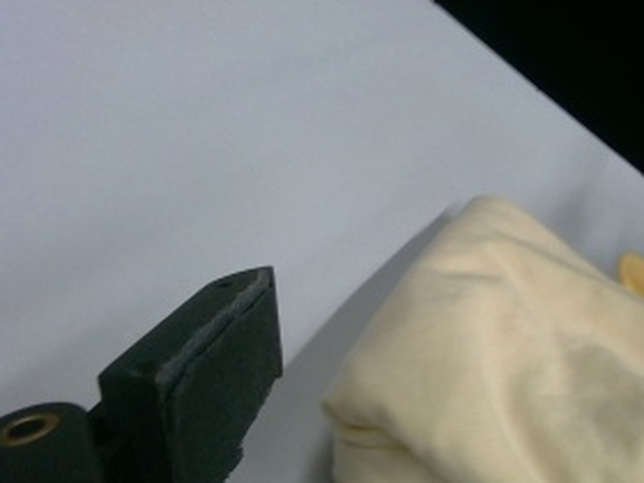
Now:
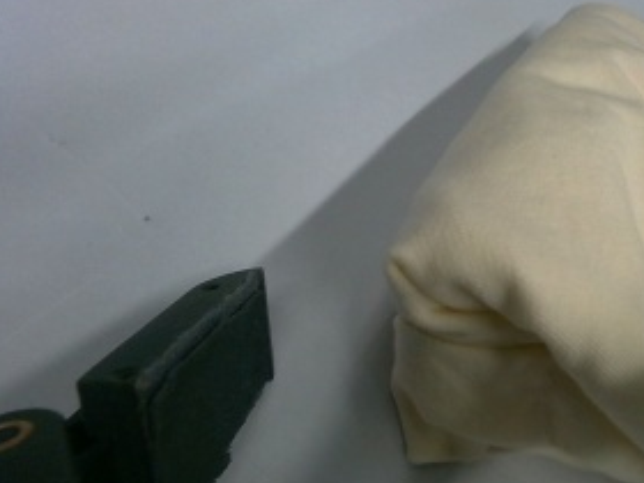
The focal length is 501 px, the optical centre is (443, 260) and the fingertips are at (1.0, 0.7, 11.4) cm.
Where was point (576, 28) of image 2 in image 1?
[464, 224]
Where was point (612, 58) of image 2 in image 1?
[485, 249]
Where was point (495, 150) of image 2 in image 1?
[387, 330]
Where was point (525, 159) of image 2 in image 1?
[404, 335]
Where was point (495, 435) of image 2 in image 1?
out of view
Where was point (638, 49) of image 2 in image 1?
[506, 237]
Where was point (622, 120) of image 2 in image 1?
[482, 296]
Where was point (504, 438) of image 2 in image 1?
out of view
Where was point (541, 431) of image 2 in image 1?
out of view
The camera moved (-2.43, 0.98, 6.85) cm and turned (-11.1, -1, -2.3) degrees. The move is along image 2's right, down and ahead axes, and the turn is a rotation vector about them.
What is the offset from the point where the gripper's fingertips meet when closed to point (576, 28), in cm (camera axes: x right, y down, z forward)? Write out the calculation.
Same point in image 1: (464, 224)
Lens distortion: small
Without the rotation = (464, 224) rotated by (11.1, 1, 2.3) degrees = (477, 125)
Shift in x = 477 - 576 = -99 px
Pixels from centre = 477 - 443 = 34 px
Depth = (focal length * move right - pixels from centre * move ahead) / shift = (501 * (-2.43) - 34 * 6.85) / (-99) = (-1217.43 - 232.9) / (-99) = -1450.33 / (-99) = 14.6 cm
Right of the camera = (x - centre x) * depth / focal length = (576 - 443) * 14.6 / 501 = 3.9 cm
Down from the camera = (y - centre y) * depth / focal length = (28 - 260) * 14.6 / 501 = -6.8 cm
Offset = (right, down, depth) - fingertips = (3.9, -6.8, 14.6) - (1.0, 0.7, 11.4) = (2.9, -7.5, 3.2) cm
Would the fingertips close on that exact spot? no
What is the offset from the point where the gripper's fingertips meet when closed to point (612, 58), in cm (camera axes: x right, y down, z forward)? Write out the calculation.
Same point in image 1: (485, 249)
Lens distortion: small
Without the rotation = (485, 249) rotated by (11.1, 1, 2.3) degrees = (497, 152)
Shift in x = 497 - 612 = -115 px
Pixels from centre = 497 - 443 = 54 px
Depth = (focal length * move right - pixels from centre * move ahead) / shift = (501 * (-2.43) - 54 * 6.85) / (-115) = (-1217.43 - 369.9) / (-115) = -1587.33 / (-115) = 13.8 cm
Right of the camera = (x - centre x) * depth / focal length = (612 - 443) * 13.8 / 501 = 4.7 cm
Down from the camera = (y - centre y) * depth / focal length = (58 - 260) * 13.8 / 501 = -5.6 cm
Offset = (right, down, depth) - fingertips = (4.7, -5.6, 13.8) - (1.0, 0.7, 11.4) = (3.7, -6.3, 2.4) cm
Would the fingertips close on that exact spot? no
